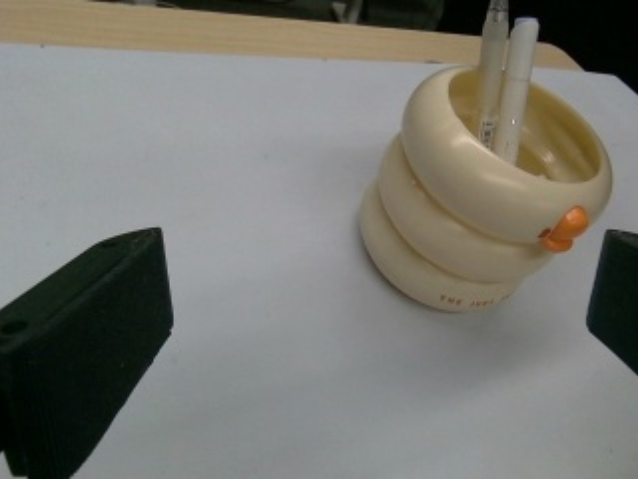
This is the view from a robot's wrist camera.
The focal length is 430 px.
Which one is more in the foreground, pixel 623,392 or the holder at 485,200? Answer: the holder at 485,200
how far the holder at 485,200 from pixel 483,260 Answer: 1.3 inches
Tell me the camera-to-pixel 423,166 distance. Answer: 7.2 inches
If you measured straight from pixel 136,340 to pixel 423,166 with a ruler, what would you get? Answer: 5.5 inches
